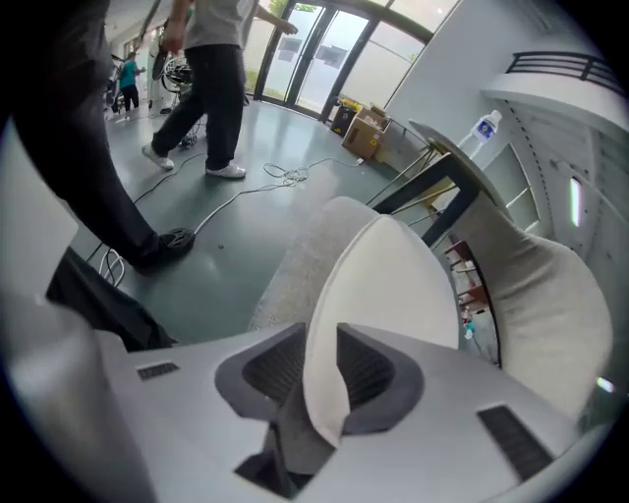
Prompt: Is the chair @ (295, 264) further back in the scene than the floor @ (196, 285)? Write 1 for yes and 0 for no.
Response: 0

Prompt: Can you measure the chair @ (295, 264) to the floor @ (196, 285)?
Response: Best guess: 0.567 metres.

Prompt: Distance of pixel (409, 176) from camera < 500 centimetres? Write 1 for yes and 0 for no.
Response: 1

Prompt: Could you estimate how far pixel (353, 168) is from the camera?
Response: 1.628 metres or so.

